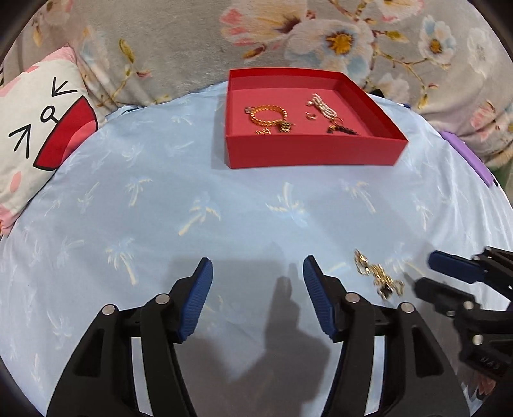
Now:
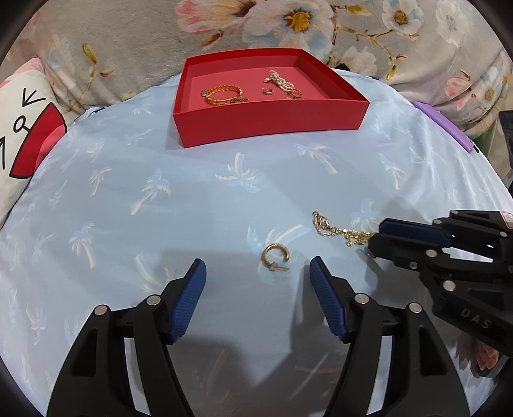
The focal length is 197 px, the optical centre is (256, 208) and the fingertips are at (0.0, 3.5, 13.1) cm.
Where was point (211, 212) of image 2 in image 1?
[264, 244]
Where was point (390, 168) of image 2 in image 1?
[420, 208]
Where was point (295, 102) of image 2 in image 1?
[342, 138]
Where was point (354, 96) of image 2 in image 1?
[393, 133]
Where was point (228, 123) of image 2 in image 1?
[279, 151]
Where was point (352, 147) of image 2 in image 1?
[388, 185]
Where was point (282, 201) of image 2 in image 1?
[329, 238]
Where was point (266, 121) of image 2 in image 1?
[314, 153]
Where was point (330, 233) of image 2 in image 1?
[366, 270]
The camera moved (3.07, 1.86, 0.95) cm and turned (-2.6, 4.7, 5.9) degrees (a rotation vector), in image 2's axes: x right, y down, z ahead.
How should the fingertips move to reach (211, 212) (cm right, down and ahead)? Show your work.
In image 1: (264, 244)
Lens distortion: small
Without the rotation = (264, 244) rotated by (2.6, -4.7, -5.9) degrees = (251, 235)
Disparity in x = 251 - 211 = 40 px
Pixels from centre = 251 - 256 = -5 px
Depth = (focal length × move right - pixels from centre × move ahead) / disparity = (197 × 3.07 - (-5) × 0.95) / 40 = (604.79 - (-4.75)) / 40 = 609.54 / 40 = 15.2 cm
Right of the camera = (x - centre x) × depth / focal length = (211 - 256) × 15.2 / 197 = -3.5 cm
Down from the camera = (y - centre y) × depth / focal length = (212 - 208) × 15.2 / 197 = 0.3 cm
From the fingertips = (right, down, depth) - fingertips = (-3.5, 0.3, 15.2) - (0.0, 3.5, 13.1) = (-3.5, -3.2, 2.1) cm
If I closed now, would that point be between the fingertips? no
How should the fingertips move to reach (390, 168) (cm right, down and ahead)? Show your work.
In image 1: (420, 208)
Lens distortion: too large to triangulate
Estimated depth ≈ 19.4 cm
Right of the camera ≈ 16.1 cm
Down from the camera ≈ -4.8 cm
From the fingertips = (right, down, depth) - fingertips = (16.1, -4.8, 19.4) - (0.0, 3.5, 13.1) = (16.1, -8.3, 6.3) cm
If I closed now, would that point be between the fingertips? no
